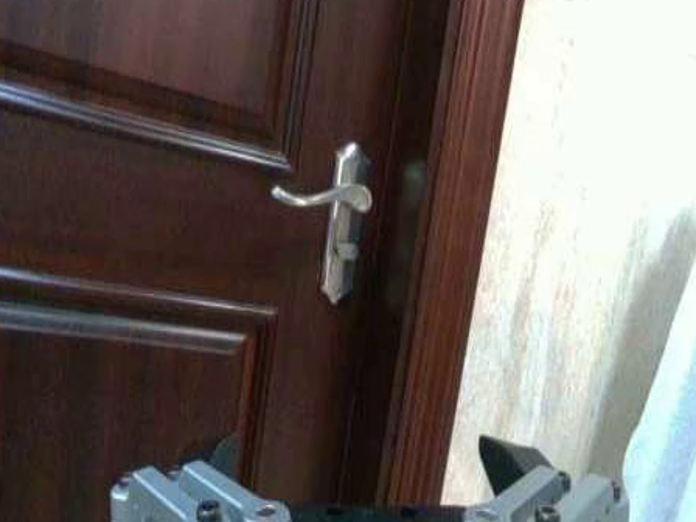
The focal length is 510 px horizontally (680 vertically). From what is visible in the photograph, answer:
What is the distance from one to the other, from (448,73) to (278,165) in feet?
0.648

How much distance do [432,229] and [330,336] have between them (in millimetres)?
168

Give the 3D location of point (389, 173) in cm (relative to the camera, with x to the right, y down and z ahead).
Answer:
(4.9, -7.8, 60.1)

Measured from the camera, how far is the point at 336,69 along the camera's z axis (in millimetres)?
584

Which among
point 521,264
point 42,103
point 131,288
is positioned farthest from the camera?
point 521,264

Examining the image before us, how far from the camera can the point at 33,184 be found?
0.487 m

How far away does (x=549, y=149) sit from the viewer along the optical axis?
23.16 inches

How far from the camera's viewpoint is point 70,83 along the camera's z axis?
490 millimetres

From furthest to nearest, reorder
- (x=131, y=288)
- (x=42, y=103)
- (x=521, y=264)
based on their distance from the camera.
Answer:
1. (x=521, y=264)
2. (x=131, y=288)
3. (x=42, y=103)

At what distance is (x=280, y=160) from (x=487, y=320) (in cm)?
27.2

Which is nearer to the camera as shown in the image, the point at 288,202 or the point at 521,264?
the point at 288,202

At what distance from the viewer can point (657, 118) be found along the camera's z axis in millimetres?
645

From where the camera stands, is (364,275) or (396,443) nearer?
(396,443)

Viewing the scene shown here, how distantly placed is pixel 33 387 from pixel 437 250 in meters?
0.431

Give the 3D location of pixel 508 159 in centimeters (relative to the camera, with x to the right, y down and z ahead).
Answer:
(17.9, -8.5, 56.9)

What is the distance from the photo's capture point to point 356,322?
2.030 feet

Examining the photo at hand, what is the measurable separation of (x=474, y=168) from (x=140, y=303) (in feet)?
1.216

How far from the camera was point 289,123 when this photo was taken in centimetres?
57.2

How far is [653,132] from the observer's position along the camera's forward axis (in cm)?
64.4

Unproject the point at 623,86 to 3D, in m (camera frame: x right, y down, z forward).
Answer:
(0.333, -0.158, 0.619)

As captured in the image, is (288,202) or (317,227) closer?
(288,202)

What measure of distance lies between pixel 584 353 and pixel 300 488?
38.1 centimetres

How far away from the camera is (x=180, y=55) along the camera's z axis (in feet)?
1.718
